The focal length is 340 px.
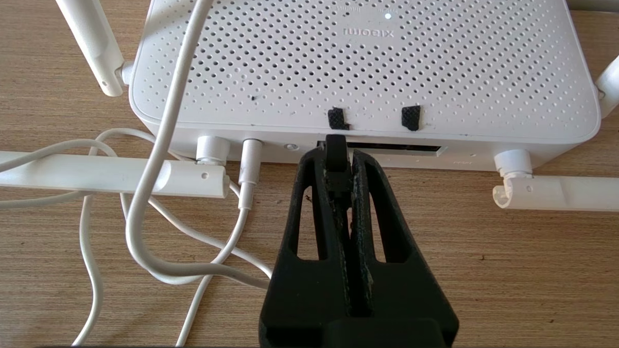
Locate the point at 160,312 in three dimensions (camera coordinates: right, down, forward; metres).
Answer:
(-0.067, 0.062, 0.150)

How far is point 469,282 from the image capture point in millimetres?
159

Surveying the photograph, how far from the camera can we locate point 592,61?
0.198 meters

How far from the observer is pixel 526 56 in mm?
155

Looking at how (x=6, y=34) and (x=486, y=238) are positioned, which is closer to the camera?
(x=486, y=238)

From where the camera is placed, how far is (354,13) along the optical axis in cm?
16.4

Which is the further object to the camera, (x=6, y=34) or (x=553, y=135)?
(x=6, y=34)

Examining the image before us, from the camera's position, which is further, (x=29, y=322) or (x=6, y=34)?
(x=6, y=34)

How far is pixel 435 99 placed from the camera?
0.481ft

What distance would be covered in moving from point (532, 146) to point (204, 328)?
0.165 meters

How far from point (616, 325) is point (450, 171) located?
0.316ft

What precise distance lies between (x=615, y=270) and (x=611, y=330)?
0.089 ft

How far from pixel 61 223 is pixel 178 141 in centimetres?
7.3

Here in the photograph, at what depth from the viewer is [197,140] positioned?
15.1 cm

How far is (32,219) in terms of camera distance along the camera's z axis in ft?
0.533

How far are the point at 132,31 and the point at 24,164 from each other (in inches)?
4.07

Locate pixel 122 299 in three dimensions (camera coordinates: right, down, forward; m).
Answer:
(-0.085, 0.057, 0.152)

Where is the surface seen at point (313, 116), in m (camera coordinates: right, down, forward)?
(0.002, -0.024, 0.143)

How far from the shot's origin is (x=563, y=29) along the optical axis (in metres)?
0.161

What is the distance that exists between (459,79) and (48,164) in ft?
0.586

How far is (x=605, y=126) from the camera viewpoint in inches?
7.18
